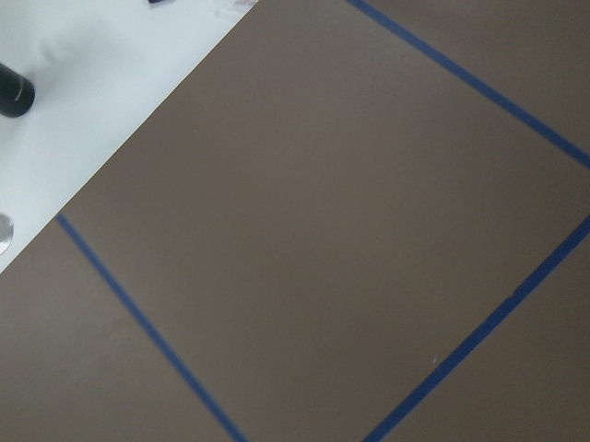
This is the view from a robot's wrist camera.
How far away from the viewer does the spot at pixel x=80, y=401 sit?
It's roughly 43.5 centimeters from the lens.
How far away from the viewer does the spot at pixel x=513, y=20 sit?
It's roughly 40.2 centimeters from the lens.
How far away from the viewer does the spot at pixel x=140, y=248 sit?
It's roughly 44.7 centimeters from the lens.
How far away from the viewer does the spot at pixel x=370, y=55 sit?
It's roughly 42.9 centimeters from the lens.
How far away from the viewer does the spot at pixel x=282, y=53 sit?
It's roughly 45.1 centimeters from the lens.
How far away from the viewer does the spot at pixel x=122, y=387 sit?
It's roughly 42.7 centimeters from the lens.
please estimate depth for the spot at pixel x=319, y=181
Around 41.8 centimeters.
